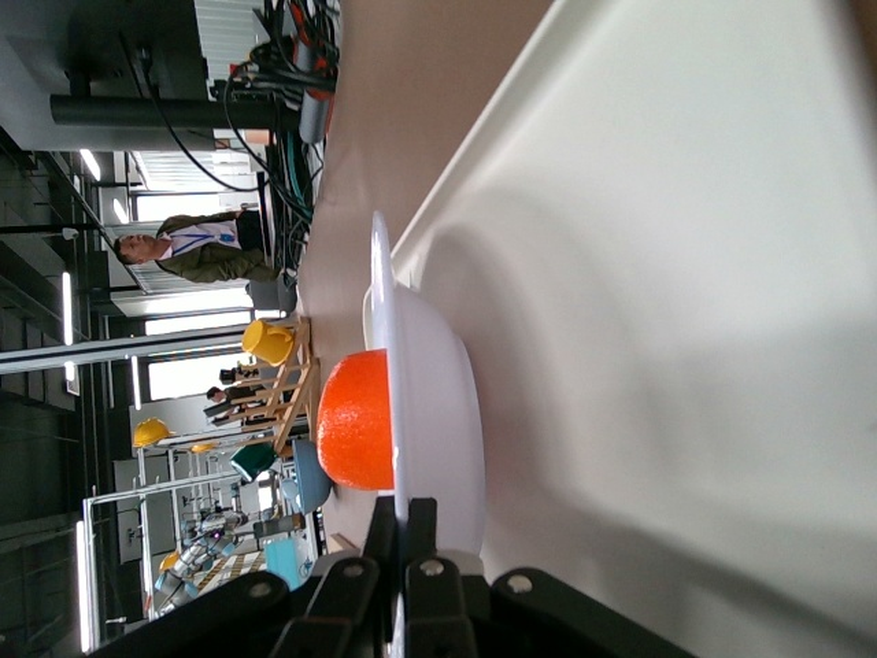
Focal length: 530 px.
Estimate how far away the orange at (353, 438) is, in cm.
25.1
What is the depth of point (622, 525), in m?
0.16
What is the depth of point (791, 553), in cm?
10.8
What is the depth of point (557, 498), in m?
0.20
